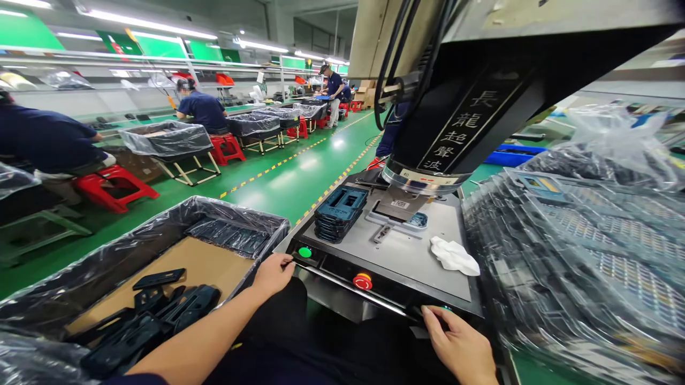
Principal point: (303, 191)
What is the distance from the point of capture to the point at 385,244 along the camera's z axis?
42.9 cm

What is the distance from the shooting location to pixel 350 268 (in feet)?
1.321

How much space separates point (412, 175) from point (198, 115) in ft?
8.177

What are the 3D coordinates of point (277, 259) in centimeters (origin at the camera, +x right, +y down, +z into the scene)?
(-6.5, 22.2, 41.3)

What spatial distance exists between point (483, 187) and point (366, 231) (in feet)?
1.396

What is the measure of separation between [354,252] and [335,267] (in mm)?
71

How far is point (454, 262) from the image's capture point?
1.216 ft

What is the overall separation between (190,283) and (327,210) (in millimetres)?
665

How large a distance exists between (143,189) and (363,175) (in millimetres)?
2127

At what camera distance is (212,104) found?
1909 mm

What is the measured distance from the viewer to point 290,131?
337.0 centimetres

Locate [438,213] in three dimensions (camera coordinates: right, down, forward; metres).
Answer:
(0.431, 0.096, 0.538)

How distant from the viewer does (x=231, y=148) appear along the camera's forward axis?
2442mm

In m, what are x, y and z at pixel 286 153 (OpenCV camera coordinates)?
(-0.290, -0.820, 2.759)

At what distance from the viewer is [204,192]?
1.890m

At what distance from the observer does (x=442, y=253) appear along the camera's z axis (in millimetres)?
391

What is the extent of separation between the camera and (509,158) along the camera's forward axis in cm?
91.3

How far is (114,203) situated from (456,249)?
8.639 feet
